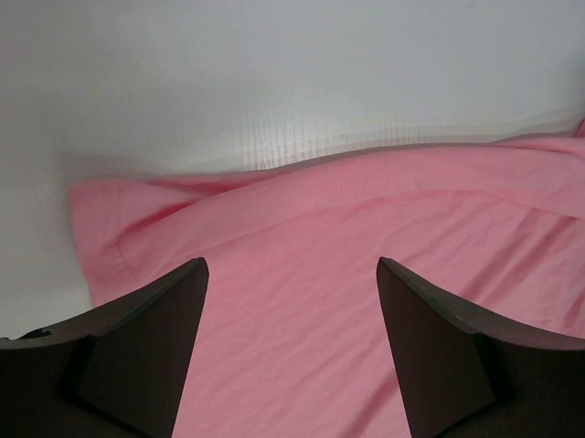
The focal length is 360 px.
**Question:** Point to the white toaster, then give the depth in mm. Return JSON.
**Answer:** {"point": null, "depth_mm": null}

**Question:** Point to the cloth, then give the depth in mm. Return JSON.
**Answer:** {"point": [320, 227], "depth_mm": 259}

